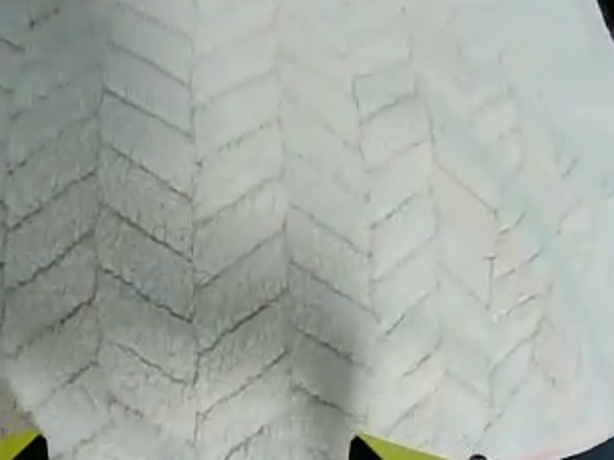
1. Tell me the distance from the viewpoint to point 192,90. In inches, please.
Approximately 4.2 in.
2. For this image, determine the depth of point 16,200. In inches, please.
About 3.4 in.
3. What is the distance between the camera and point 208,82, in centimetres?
10.9 cm.
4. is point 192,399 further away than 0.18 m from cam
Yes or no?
no
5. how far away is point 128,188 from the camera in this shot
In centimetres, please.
Estimated at 9.7 cm.
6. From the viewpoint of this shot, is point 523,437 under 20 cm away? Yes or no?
yes
